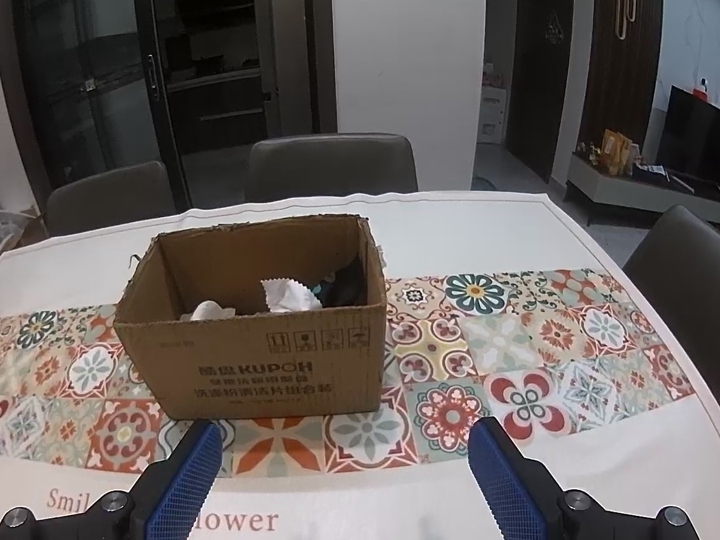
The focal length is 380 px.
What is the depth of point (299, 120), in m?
1.552
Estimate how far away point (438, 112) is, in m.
1.380
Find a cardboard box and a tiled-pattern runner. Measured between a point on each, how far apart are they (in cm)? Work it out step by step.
Cardboard box: pixel (257, 363), depth ≈ 32.4 cm
Tiled-pattern runner: pixel (553, 352), depth ≈ 44.5 cm
Gap across the image ≈ 34.8 cm
Depth gap = 44.5 - 32.4 = 12.1 cm
Straight-line distance = √(gap across the image² + depth gap²) = √(34.8² + 12.1²) = 36.8 cm
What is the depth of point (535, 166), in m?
2.827
